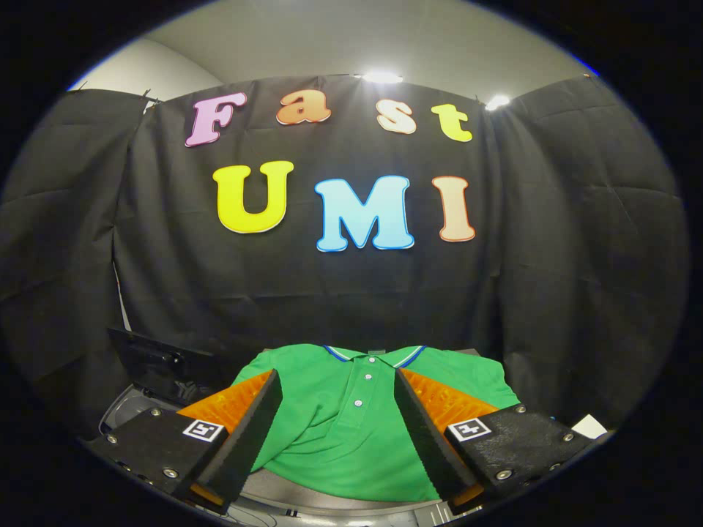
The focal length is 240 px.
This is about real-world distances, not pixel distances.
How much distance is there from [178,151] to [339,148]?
0.702 meters

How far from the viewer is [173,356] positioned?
1.084 feet

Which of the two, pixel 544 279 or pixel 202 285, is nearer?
pixel 544 279

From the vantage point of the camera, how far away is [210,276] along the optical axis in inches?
31.06

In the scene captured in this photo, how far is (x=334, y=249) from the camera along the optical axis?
85.7 cm

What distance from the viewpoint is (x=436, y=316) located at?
2.856 feet

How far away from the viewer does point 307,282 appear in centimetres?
85.9

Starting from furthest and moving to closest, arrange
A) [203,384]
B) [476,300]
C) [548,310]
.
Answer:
[476,300] → [548,310] → [203,384]

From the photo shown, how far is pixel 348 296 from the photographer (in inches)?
34.14

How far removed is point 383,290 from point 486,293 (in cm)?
42.5

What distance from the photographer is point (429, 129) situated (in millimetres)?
823

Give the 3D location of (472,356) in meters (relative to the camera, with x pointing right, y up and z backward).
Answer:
(0.194, -0.166, -0.320)

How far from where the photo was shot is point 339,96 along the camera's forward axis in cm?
80.1

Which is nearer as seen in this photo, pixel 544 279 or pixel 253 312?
pixel 544 279

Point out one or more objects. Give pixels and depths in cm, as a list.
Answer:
- dark raised lid [159, 362]: 32.9 cm

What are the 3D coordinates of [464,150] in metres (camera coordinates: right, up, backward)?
(0.475, 0.548, -0.821)

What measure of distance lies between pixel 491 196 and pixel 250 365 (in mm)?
1011

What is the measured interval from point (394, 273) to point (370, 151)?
0.538 meters
